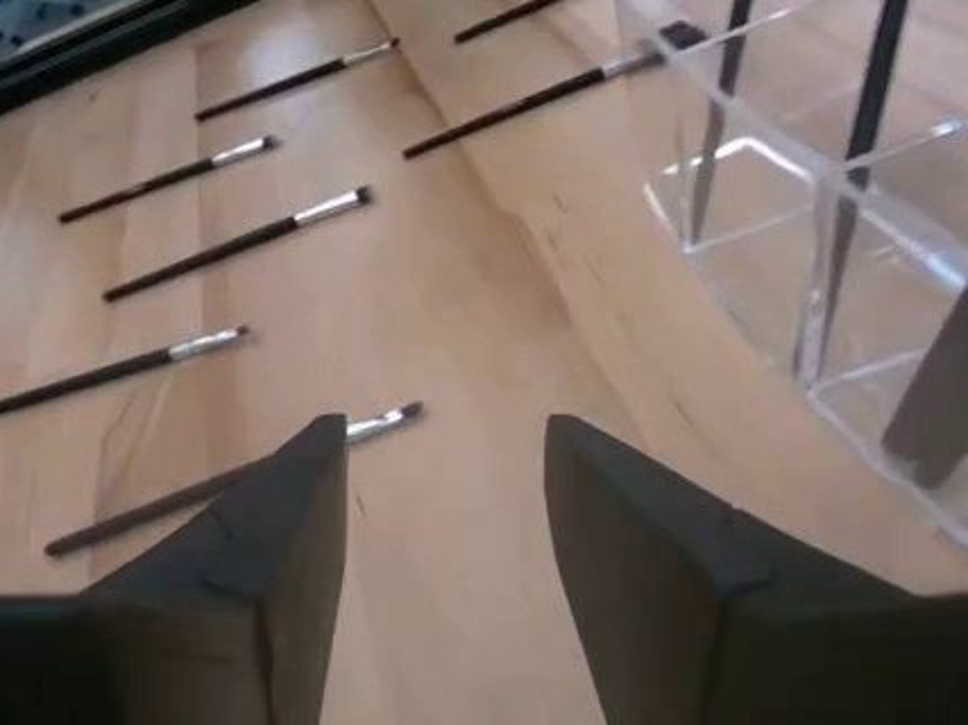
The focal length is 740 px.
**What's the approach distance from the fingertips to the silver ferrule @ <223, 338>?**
About 19.2 centimetres

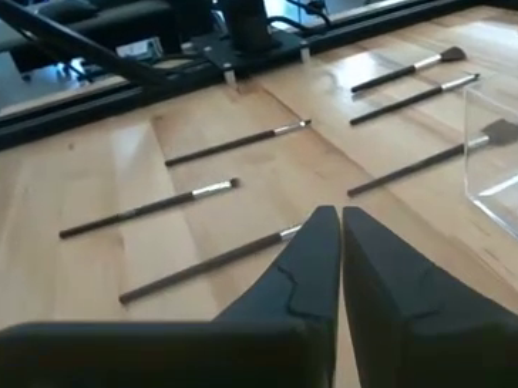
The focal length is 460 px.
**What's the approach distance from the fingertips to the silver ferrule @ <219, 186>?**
About 24.2 centimetres

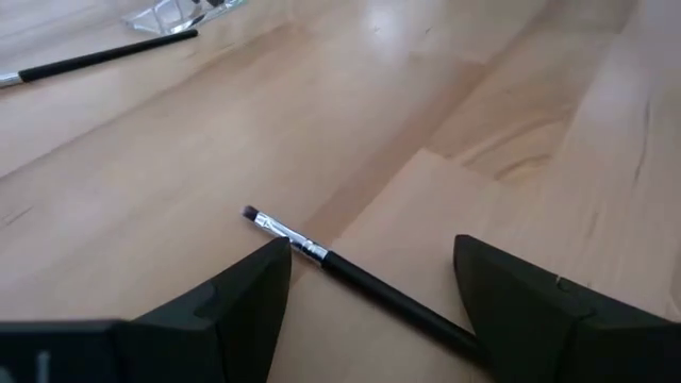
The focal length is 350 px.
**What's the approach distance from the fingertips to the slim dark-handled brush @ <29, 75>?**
About 9.2 centimetres

